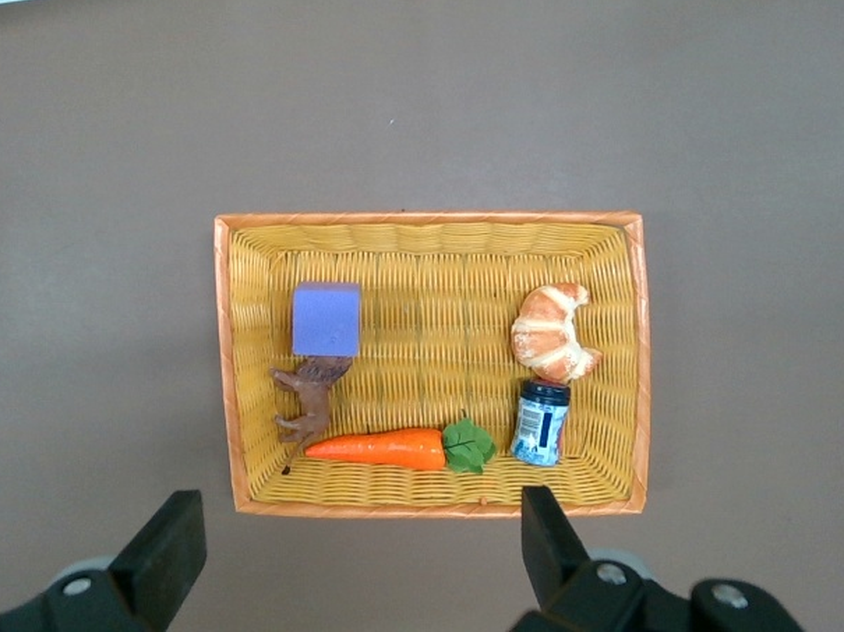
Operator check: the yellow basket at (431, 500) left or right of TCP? right
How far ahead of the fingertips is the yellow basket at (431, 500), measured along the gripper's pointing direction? approximately 33.7 cm
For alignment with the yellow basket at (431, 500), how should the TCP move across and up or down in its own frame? 4.4 cm right; 17.4 cm down
